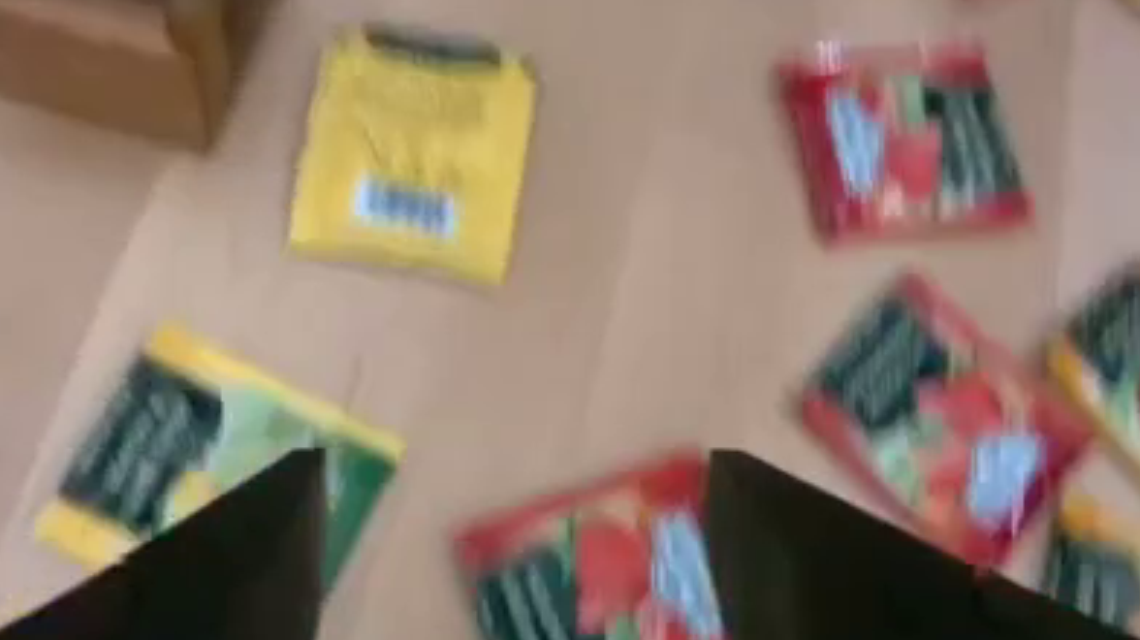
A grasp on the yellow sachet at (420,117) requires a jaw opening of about sixty-five millimetres.
